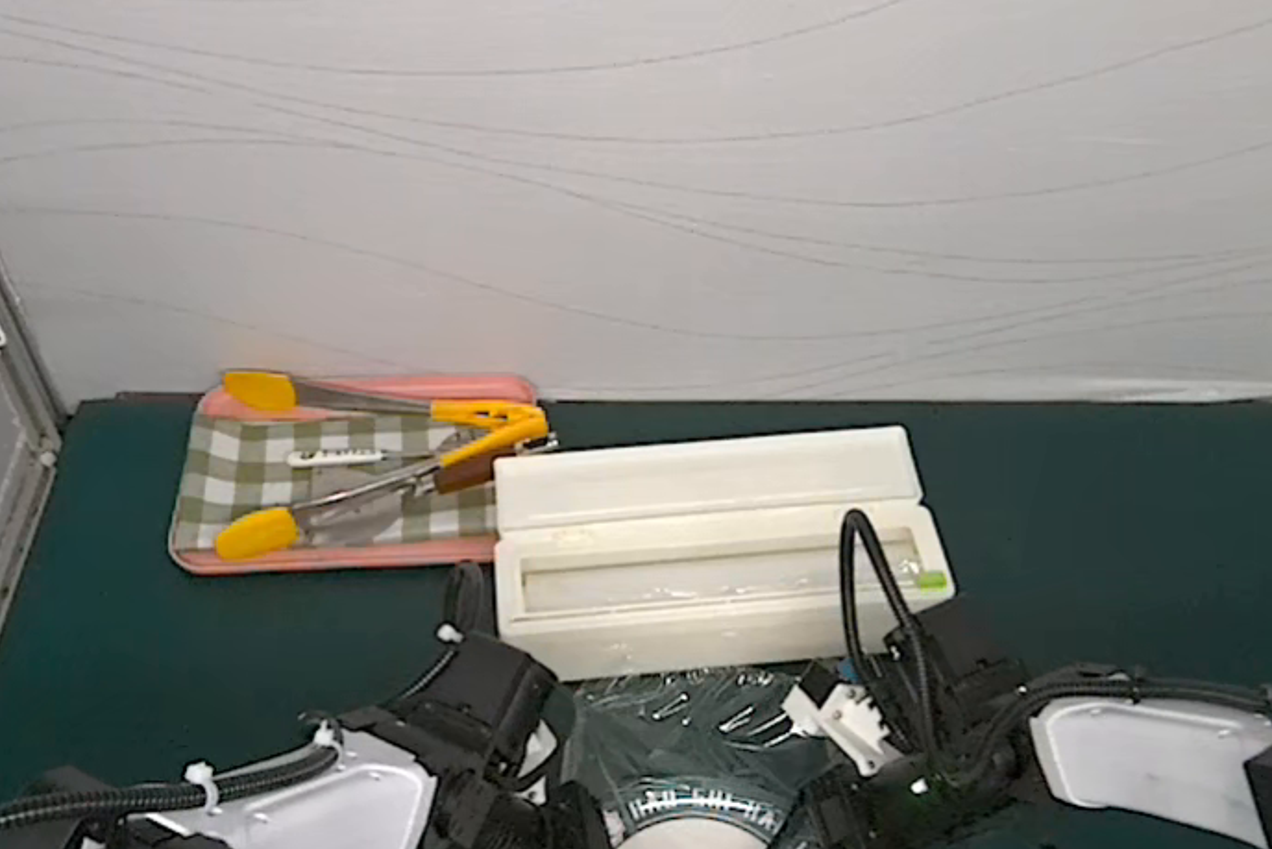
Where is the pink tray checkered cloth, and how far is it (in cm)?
(344, 478), 117.2 cm
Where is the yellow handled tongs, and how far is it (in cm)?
(466, 441), 116.4 cm
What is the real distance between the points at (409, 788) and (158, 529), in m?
0.568
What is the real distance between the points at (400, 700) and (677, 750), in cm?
27.7
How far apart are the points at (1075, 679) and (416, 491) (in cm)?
59.5
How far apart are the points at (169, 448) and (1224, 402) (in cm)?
97.2
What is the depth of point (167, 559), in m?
1.105
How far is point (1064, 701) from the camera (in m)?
0.696
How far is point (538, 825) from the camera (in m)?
0.822
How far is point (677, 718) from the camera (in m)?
1.016
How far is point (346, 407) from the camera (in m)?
1.227
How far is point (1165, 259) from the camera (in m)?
1.167
